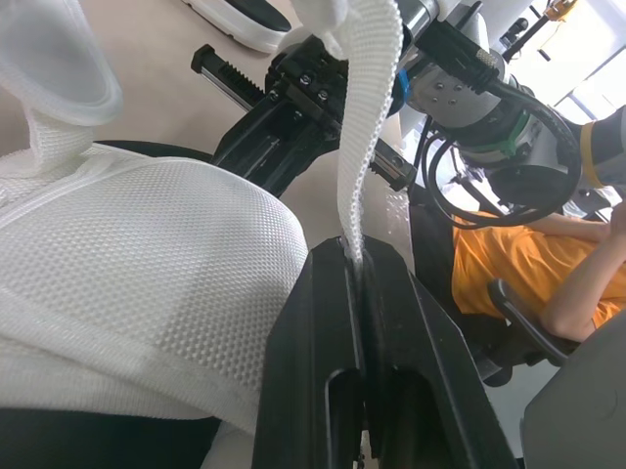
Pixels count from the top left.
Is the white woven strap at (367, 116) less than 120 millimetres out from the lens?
yes

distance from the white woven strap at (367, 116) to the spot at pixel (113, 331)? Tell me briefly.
Estimated: 62 millimetres.

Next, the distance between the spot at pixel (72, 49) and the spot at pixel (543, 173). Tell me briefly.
About 290 millimetres.

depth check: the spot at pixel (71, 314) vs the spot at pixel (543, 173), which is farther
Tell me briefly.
It's the spot at pixel (543, 173).

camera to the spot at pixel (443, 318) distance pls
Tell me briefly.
It's about 64 millimetres away.

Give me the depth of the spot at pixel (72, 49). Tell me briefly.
102 millimetres, roughly.

